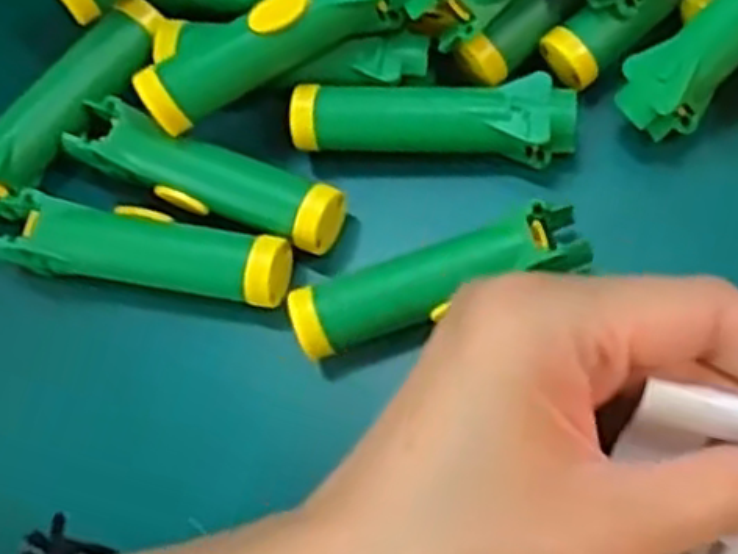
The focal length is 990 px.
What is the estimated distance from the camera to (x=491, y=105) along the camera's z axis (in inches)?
10.92

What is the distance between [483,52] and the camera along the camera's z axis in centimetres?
28.6

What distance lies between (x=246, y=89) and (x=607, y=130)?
10.6cm

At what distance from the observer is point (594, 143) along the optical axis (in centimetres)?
29.5

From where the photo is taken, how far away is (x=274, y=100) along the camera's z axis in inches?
11.60

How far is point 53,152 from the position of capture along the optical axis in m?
0.309

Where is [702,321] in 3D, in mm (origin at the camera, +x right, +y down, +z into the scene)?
(72, 10, 205)

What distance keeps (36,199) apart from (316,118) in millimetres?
79

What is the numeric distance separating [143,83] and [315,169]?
52mm

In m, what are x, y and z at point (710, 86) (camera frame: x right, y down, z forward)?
(0.096, -0.054, 0.269)

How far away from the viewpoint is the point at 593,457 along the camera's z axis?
0.203m

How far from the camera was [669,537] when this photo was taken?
203 mm

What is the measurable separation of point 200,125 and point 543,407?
14.2 centimetres

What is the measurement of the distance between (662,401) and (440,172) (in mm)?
116

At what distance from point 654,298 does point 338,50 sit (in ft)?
0.427

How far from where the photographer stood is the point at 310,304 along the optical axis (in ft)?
0.886

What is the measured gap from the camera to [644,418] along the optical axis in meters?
0.213

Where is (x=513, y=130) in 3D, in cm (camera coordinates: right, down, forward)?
(4.1, -4.1, 27.5)
